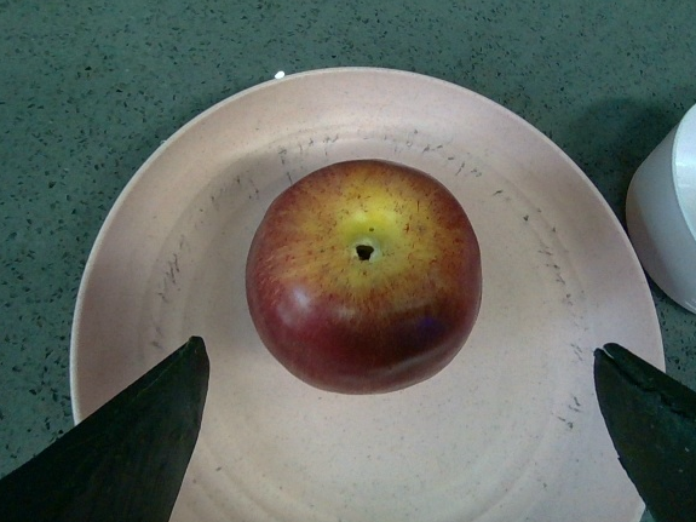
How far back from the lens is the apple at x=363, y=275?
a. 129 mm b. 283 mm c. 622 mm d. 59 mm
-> a
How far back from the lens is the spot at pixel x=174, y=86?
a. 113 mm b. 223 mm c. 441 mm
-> b
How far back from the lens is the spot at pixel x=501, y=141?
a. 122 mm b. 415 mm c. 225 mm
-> c
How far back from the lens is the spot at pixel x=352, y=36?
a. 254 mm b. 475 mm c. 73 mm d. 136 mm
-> a
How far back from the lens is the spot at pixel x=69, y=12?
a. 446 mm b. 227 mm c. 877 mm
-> b
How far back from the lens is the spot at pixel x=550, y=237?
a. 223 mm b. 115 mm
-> a
